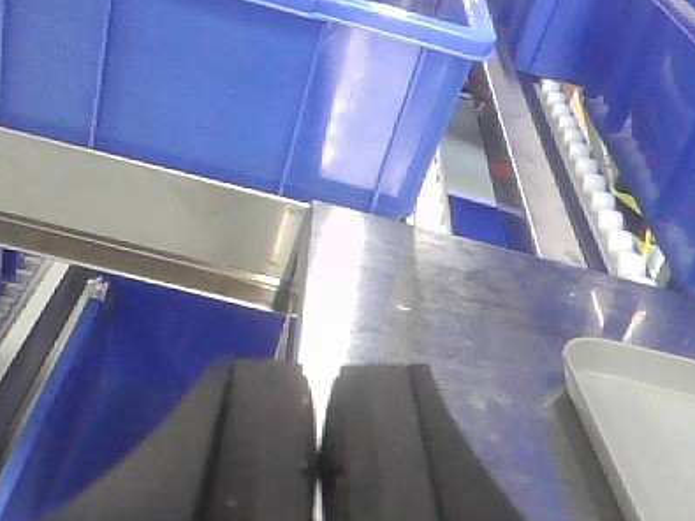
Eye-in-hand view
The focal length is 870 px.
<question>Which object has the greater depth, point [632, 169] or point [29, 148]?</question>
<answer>point [632, 169]</answer>
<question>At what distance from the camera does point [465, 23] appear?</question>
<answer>22.7 inches</answer>
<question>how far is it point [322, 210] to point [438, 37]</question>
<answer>5.2 inches</answer>
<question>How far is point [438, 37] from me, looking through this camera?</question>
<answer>21.2 inches</answer>
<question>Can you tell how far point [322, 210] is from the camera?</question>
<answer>22.7 inches</answer>
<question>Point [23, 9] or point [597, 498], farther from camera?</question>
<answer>point [23, 9]</answer>
